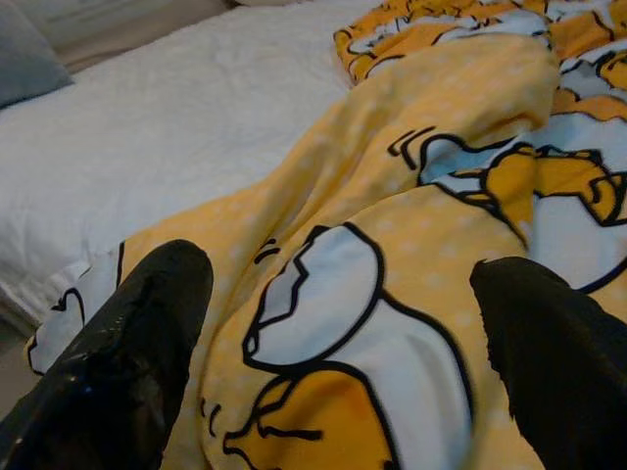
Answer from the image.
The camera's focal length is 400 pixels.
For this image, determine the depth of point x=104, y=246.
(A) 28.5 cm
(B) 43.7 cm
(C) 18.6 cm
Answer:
B
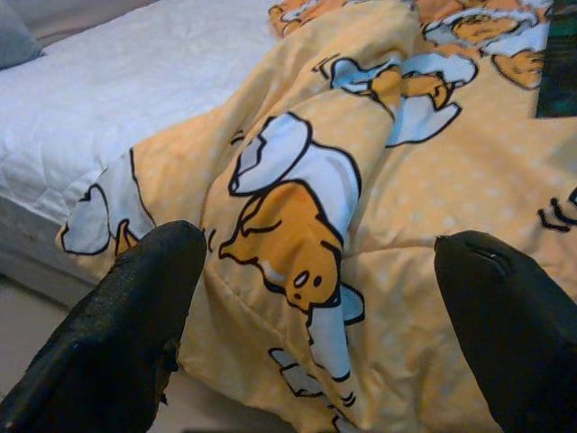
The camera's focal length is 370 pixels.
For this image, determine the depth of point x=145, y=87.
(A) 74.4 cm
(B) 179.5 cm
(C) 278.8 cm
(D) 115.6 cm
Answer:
A
